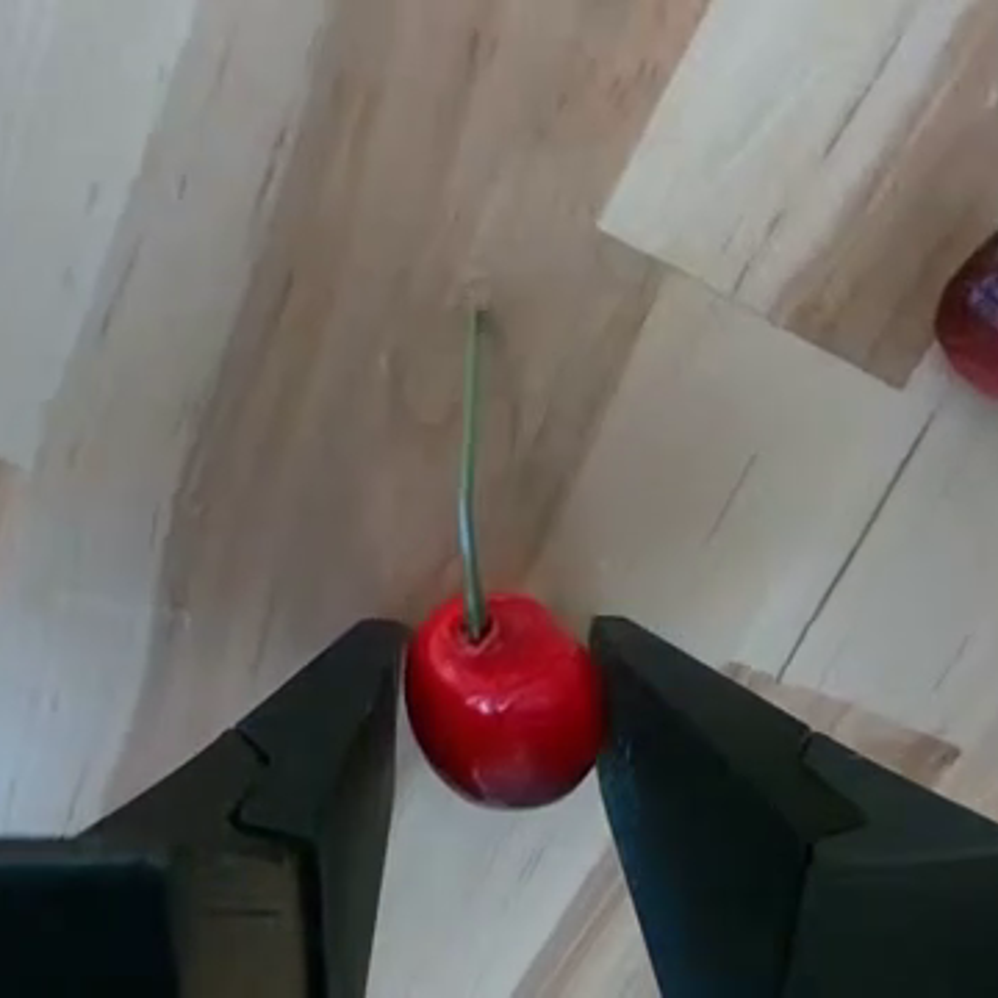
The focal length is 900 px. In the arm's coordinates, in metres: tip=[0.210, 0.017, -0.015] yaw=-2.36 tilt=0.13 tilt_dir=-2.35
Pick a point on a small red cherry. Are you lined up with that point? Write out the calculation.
Small red cherry: at (500, 702)
Where the gripper would land: (508, 663)
Offset right in the image ≈ -0.004 m
Offset up in the image ≈ 0.004 m
Image right, in the arm's axes = (cos(yaw), sin(yaw)) = (cos(-2.36), sin(-2.36)) = (-0.710, -0.704)
Image up, in the arm's axes = (-sin(yaw), cos(yaw)) = (0.704, -0.710)
Move = offset right × image right + offset up × image up = -0.004 × (-0.710, -0.704) + 0.004 × (0.704, -0.710) = (0.006, 0.000) m
Goal = tip + move = (0.210, 0.017) + (0.006, 0.000) = (0.216, 0.017) m
Length of the move = √(0.006² + 0.000²) = 0.006 m
Lined up (within 0.02 m)? 0.006 < 0.02, so yes
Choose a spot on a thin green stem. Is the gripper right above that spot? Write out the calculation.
Thin green stem: at (469, 475)
Where the gripper would land: (508, 663)
Offset right in the image ≈ -0.006 m
Offset up in the image ≈ 0.024 m
Image right, in the arm's axes = (cos(yaw), sin(yaw)) = (cos(-2.36), sin(-2.36)) = (-0.710, -0.704)
Image up, in the arm's axes = (-sin(yaw), cos(yaw)) = (0.704, -0.710)
Move = offset right × image right + offset up × image up = -0.006 × (-0.710, -0.704) + 0.024 × (0.704, -0.710) = (0.021, -0.013) m
Goal = tip + move = (0.210, 0.017) + (0.021, -0.013) = (0.231, 0.004) m
Length of the move = √(0.021² + (-0.013)²) = 0.025 m
Lined up (within 0.02 m)? 0.025 ≥ 0.02, so no
